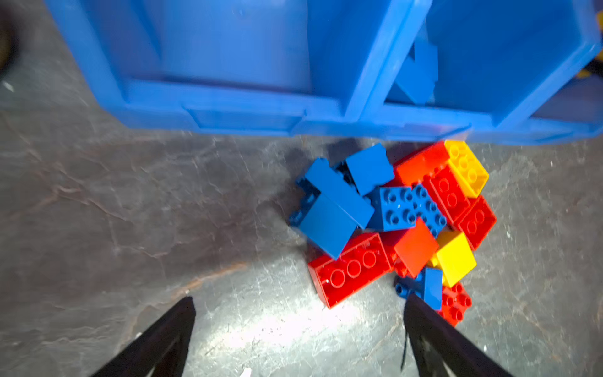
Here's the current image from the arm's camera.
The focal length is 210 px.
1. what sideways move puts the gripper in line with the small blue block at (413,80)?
Right 107 mm.
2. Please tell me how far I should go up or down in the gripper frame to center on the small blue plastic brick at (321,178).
Up 19 mm.
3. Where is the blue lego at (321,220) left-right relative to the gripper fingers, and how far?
Right 17 mm.
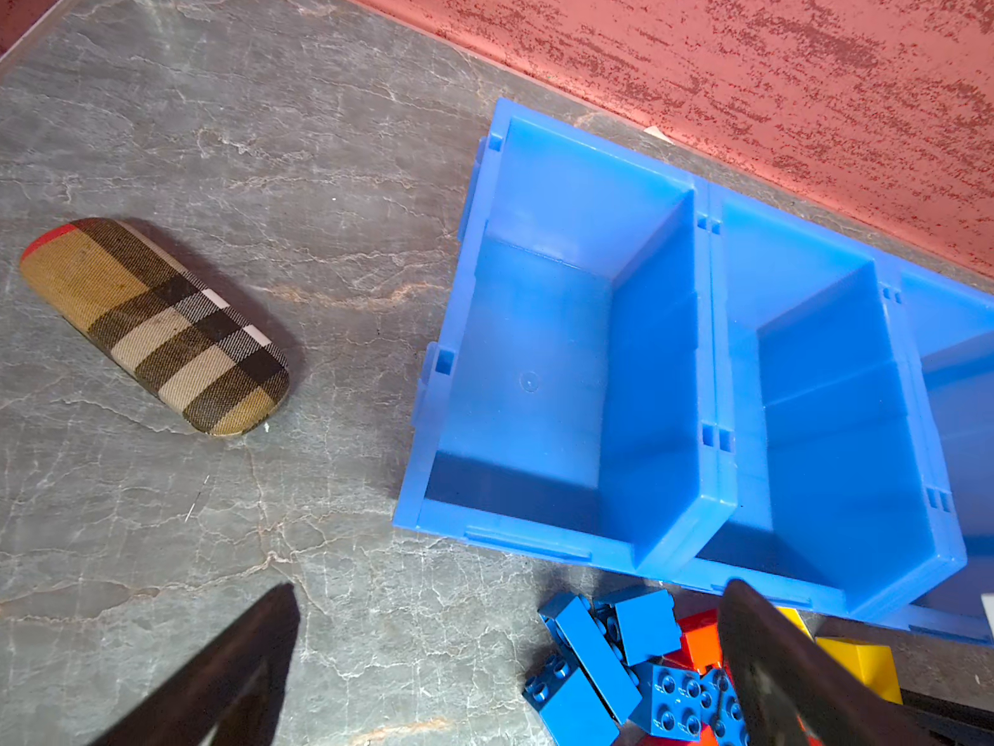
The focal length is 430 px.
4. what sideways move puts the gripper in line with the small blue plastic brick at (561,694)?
Right 29 mm.
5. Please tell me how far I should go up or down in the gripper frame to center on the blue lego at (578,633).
Down 158 mm.
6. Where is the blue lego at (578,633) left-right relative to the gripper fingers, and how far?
Right 41 mm.
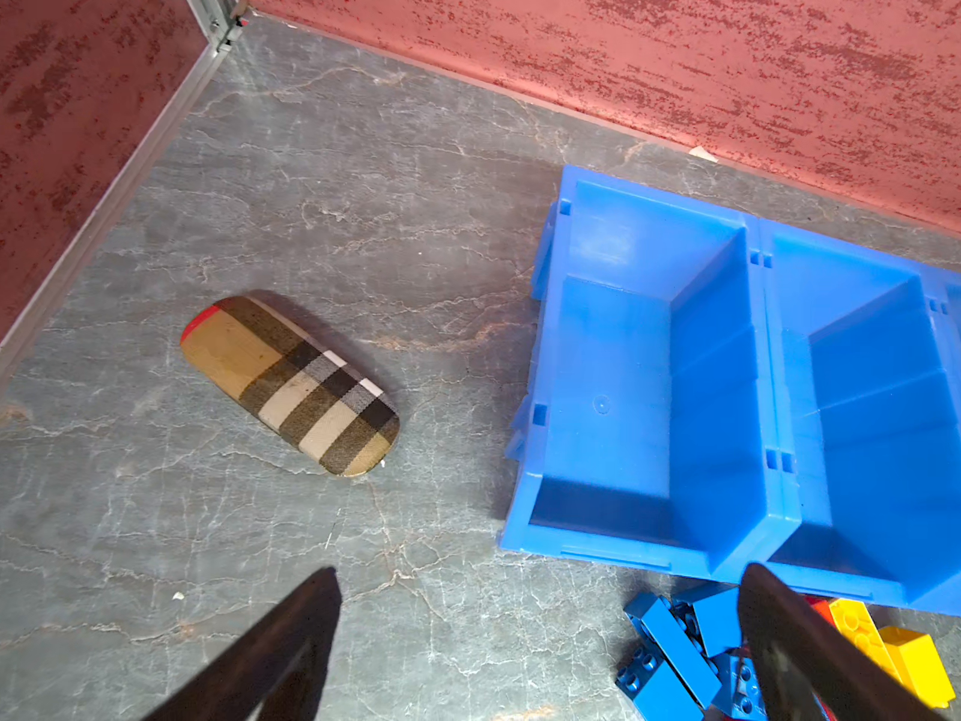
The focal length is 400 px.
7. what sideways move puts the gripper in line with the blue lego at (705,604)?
Right 117 mm.
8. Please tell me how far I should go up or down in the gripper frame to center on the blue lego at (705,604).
Down 185 mm.
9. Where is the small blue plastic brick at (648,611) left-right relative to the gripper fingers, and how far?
Right 75 mm.
